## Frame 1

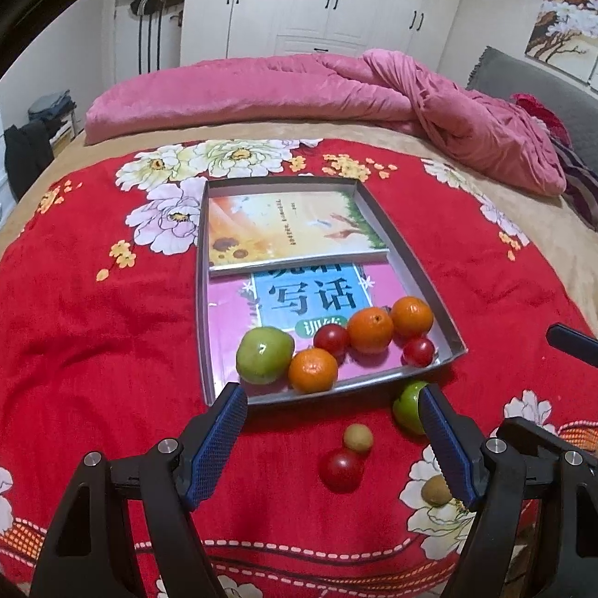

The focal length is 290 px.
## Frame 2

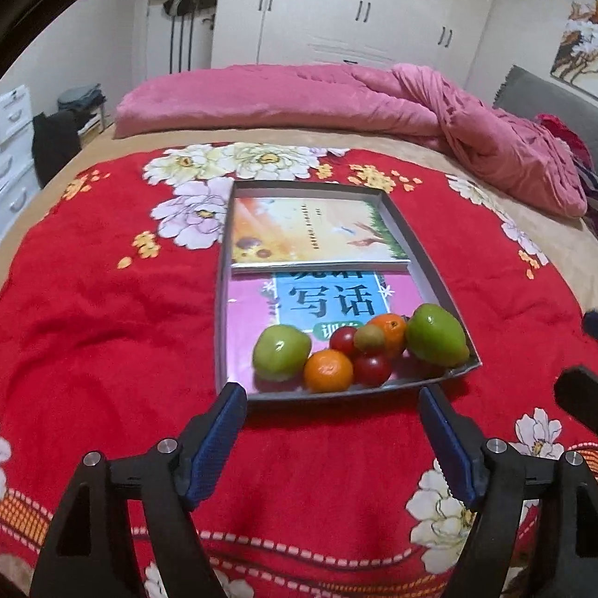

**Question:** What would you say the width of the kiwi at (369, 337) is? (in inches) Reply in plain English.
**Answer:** About 1.0 inches.

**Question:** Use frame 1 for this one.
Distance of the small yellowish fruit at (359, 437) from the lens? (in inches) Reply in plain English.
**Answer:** About 8.0 inches from the camera.

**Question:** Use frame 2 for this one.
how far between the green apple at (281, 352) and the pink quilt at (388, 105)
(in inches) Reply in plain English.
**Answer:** roughly 30.3 inches

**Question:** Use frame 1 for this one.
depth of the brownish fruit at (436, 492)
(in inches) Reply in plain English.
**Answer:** The camera is 7.3 inches from the brownish fruit at (436, 492).

